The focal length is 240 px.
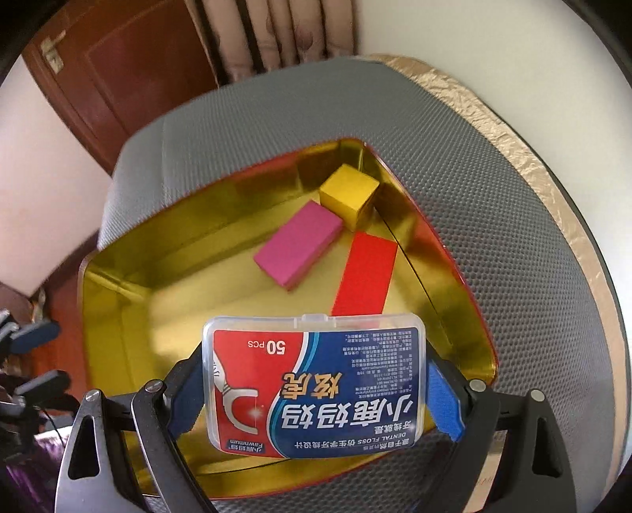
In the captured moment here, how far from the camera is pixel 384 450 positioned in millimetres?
77

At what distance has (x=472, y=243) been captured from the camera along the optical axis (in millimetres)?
198

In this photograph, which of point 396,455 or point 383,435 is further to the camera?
point 396,455

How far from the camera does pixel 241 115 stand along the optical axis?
251mm

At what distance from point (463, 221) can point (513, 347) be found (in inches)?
5.20

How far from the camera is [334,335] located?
8.9 cm

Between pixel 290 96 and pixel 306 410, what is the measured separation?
331mm

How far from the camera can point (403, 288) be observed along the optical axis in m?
0.176

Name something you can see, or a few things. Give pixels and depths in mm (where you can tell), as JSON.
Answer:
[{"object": "clear dental floss box", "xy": [314, 385]}, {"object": "pink block", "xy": [300, 245]}, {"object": "red block", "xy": [365, 272]}, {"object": "yellow cube", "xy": [348, 193], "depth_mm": 162}]

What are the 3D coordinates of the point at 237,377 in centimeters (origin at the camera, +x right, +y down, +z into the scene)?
(-3.0, 4.1, 8.4)

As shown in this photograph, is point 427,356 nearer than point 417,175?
Yes

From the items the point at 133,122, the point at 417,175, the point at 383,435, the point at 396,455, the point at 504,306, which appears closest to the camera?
the point at 383,435

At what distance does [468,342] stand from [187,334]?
0.712 ft

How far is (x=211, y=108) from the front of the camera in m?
0.266

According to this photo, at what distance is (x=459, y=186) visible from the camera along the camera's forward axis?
227 millimetres

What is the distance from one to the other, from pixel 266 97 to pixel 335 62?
14.7cm

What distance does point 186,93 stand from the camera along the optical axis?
0.522m

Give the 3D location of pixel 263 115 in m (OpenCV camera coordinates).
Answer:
(-0.063, -0.189, 0.247)
